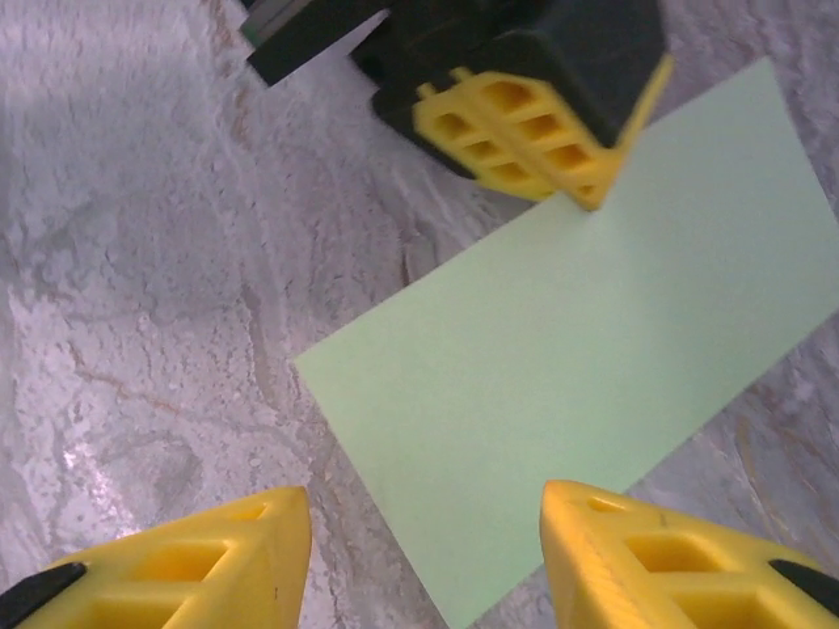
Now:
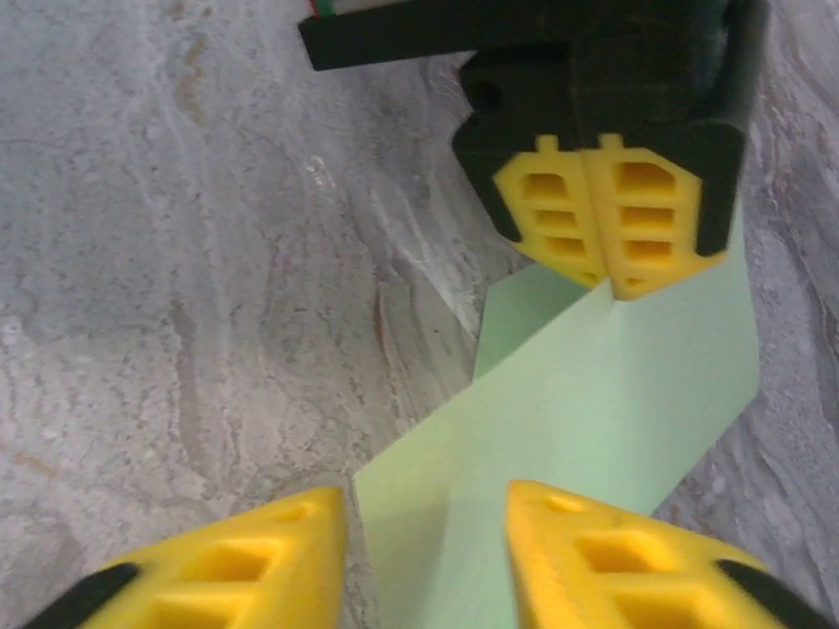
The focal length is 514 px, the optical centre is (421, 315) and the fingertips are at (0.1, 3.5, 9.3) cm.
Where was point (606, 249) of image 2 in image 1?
[537, 165]
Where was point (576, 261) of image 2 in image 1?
[528, 183]
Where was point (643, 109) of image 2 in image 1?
[458, 42]
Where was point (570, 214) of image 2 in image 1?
[489, 142]
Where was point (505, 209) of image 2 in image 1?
[443, 153]
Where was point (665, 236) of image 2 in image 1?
[567, 139]
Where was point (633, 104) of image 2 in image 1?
[449, 39]
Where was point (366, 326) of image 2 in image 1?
[395, 282]
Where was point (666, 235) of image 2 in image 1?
[567, 138]
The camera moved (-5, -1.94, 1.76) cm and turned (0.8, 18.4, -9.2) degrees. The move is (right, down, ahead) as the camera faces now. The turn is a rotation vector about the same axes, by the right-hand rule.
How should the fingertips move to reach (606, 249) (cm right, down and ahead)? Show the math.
In image 1: (537, 165)
Lens distortion: small
Corrected for the turn = (537, 165) rotated by (-0.8, -18.4, 9.2) degrees = (392, 183)
Parallax in x = 392 − 606 = -214 px
Pixels from centre = 392 − 421 = -29 px
Depth = (focal length × move right − pixels from centre × move ahead) / parallax = (514 × (-5) − (-29) × 1.76) / (-214) = (-2570 − (-51.04)) / (-214) = -2518.96 / (-214) = 11.8 cm
Right of the camera = (x − centre x) × depth / focal length = (606 − 421) × 11.8 / 514 = 4.2 cm
Down from the camera = (y − centre y) × depth / focal length = (249 − 315) × 11.8 / 514 = -1.5 cm
Offset = (right, down, depth) − fingertips = (4.2, -1.5, 11.8) − (0.1, 3.5, 9.3) = (4.1, -5.0, 2.5) cm
Between the fingers? no
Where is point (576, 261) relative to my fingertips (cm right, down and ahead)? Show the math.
In image 1: (528, 183)
Lens distortion: small
Corrected for the turn = (528, 183) rotated by (-0.8, -18.4, 9.2) degrees = (380, 198)
Parallax in x = 380 − 576 = -196 px
Pixels from centre = 380 − 421 = -41 px
Depth = (focal length × move right − pixels from centre × move ahead) / parallax = (514 × (-5) − (-41) × 1.76) / (-196) = (-2570 − (-72.16)) / (-196) = -2497.84 / (-196) = 12.7 cm
Right of the camera = (x − centre x) × depth / focal length = (576 − 421) × 12.7 / 514 = 3.8 cm
Down from the camera = (y − centre y) × depth / focal length = (261 − 315) × 12.7 / 514 = -1.3 cm
Offset = (right, down, depth) − fingertips = (3.8, -1.3, 12.7) − (0.1, 3.5, 9.3) = (3.7, -4.8, 3.4) cm
Between the fingers? no
